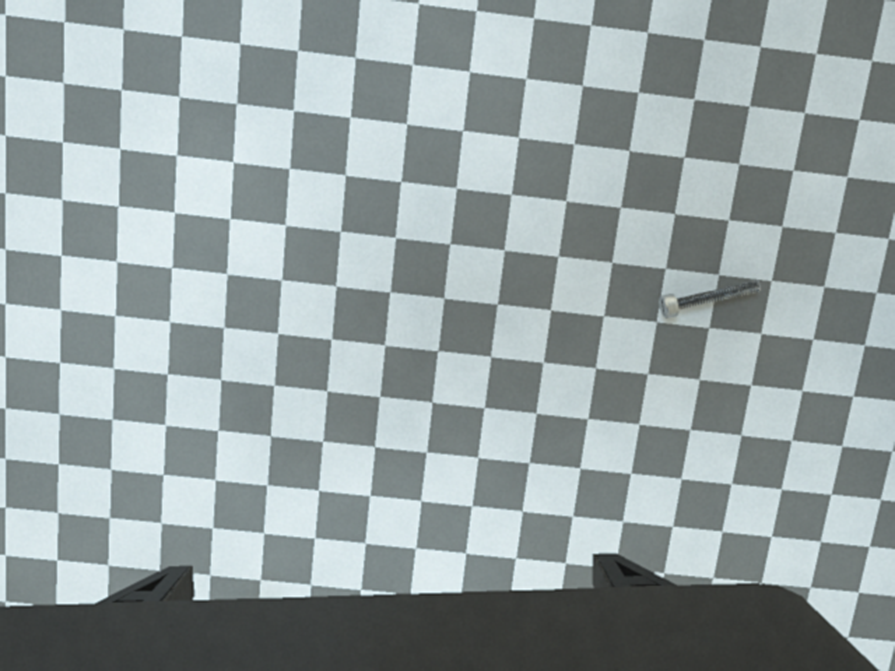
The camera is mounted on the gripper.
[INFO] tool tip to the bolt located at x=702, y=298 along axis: 1.2 inches
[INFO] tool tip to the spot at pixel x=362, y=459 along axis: 1.4 inches
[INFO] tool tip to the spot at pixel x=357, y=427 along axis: 1.4 inches
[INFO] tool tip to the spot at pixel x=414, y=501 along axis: 1.4 inches
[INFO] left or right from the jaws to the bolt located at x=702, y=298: Right
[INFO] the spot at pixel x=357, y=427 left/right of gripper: Left
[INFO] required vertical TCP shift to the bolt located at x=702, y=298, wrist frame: Up: 2.1 inches
